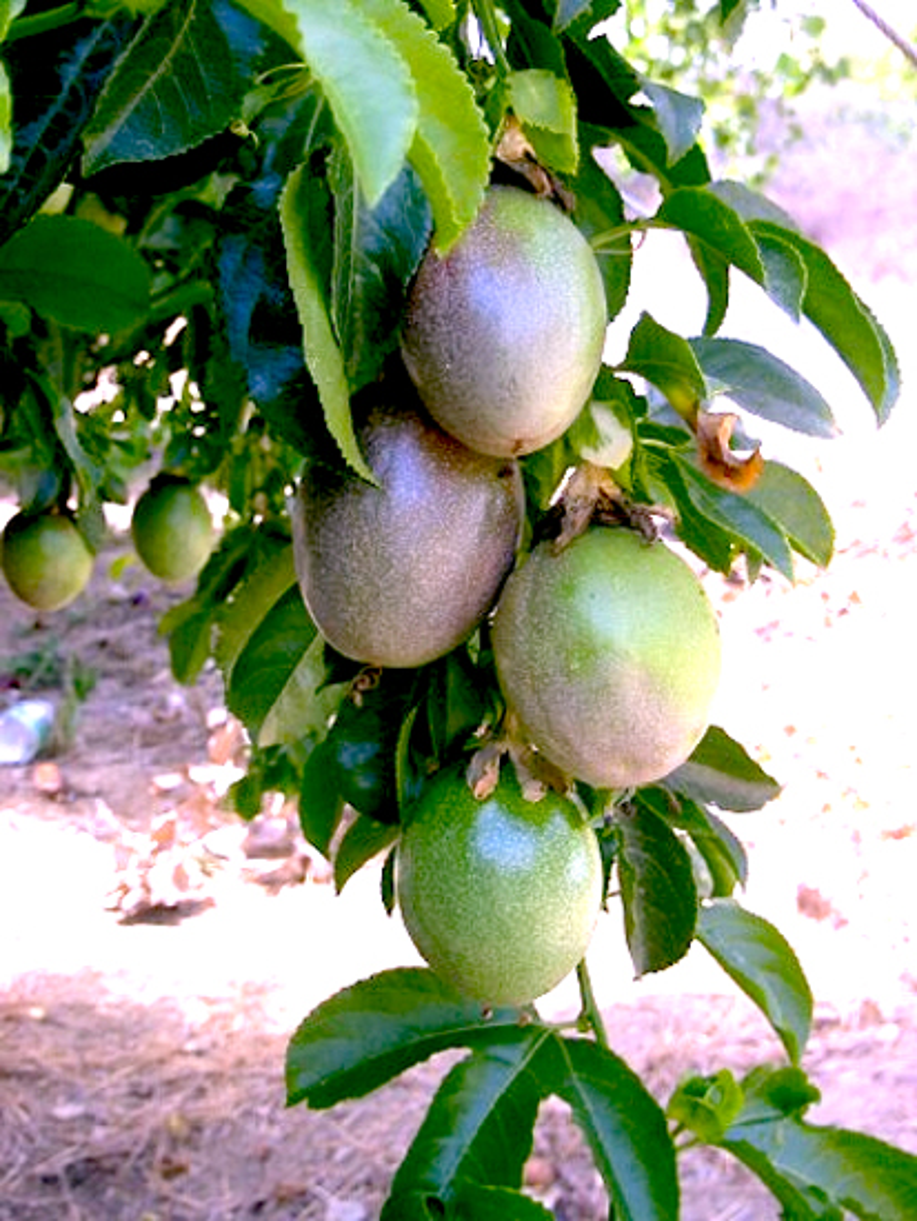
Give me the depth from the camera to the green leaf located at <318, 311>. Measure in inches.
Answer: 20.6
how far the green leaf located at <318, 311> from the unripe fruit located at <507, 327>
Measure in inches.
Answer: 2.0
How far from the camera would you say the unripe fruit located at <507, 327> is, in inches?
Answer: 21.8
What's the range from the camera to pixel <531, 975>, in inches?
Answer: 24.4
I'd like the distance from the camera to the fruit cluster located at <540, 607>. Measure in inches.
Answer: 22.8
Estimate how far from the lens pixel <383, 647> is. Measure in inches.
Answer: 23.4
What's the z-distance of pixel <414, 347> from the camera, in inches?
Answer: 22.2
